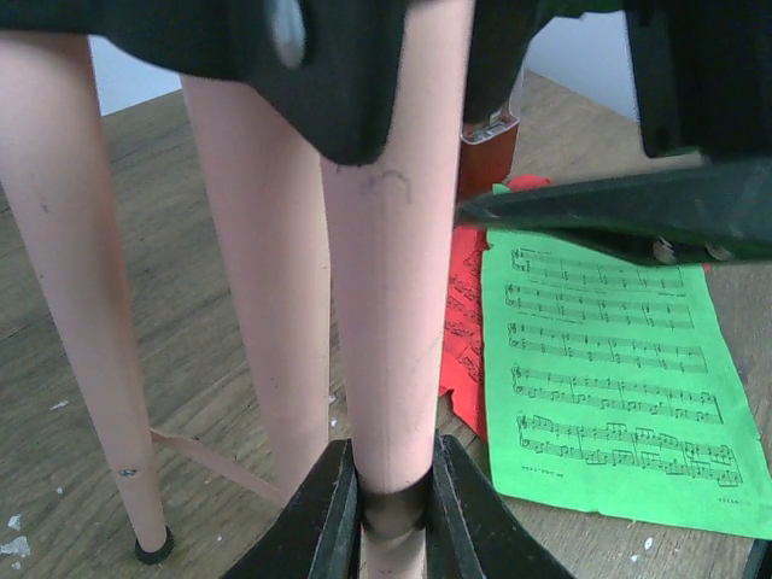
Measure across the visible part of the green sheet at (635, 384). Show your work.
Real size ~ 21.2 cm
Endpoints: (485, 363), (745, 400)
Apparent size = sqrt((745 - 485)**2 + (400 - 363)**2) = 263 px
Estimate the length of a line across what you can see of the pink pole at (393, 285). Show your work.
Real size ~ 1.4 cm
Endpoints: (334, 281), (445, 290)
Apparent size = sqrt((445 - 334)**2 + (290 - 281)**2) = 111 px
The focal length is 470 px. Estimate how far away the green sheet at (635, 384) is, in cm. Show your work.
Distance from the camera = focal length * real size / apparent size = 470 * 21.2 / 263 = 37.9 cm
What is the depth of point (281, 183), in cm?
6.8
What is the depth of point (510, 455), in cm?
32.2
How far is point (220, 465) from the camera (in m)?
0.300
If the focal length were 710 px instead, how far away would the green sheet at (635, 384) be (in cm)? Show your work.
Distance from the camera = focal length * real size / apparent size = 710 * 21.2 / 263 = 57.2 cm
